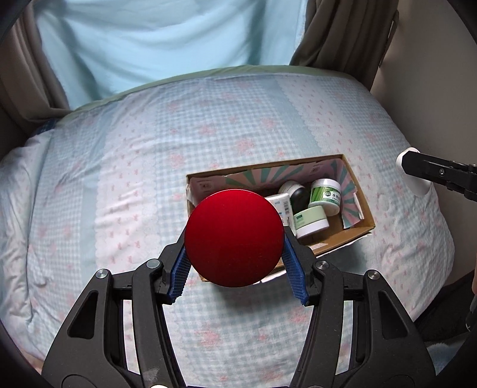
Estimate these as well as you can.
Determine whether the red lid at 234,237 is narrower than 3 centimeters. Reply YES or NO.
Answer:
NO
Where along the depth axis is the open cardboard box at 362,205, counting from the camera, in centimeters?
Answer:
29.3 centimeters.
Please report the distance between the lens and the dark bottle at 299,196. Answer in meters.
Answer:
I'd estimate 0.332 meters.
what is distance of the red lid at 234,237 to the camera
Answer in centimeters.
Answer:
Depth: 8.5 centimeters.
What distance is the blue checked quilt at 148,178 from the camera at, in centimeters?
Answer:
Around 39.3 centimeters.
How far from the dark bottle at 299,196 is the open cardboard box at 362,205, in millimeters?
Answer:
About 129 millimeters, straight-line.
